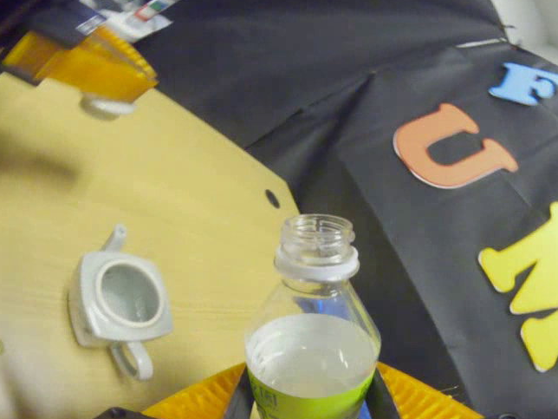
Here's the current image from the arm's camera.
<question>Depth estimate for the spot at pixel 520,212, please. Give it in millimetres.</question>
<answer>~477 mm</answer>
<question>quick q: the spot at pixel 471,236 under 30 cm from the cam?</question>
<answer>no</answer>
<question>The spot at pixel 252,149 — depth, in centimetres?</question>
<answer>~106.1 cm</answer>
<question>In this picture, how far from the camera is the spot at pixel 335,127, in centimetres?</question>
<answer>~94.6 cm</answer>
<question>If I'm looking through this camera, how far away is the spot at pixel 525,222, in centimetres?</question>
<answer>~45.7 cm</answer>
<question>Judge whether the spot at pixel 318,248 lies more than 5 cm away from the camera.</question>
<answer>yes</answer>
